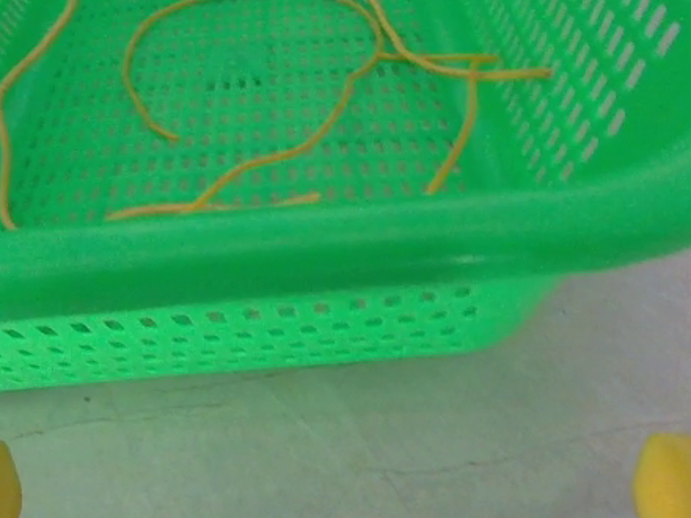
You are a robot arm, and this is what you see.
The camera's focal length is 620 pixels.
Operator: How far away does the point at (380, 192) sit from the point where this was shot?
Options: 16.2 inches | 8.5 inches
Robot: 8.5 inches
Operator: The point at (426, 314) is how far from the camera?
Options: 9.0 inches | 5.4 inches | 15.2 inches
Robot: 5.4 inches
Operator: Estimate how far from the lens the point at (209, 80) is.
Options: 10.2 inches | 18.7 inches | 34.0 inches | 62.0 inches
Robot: 10.2 inches
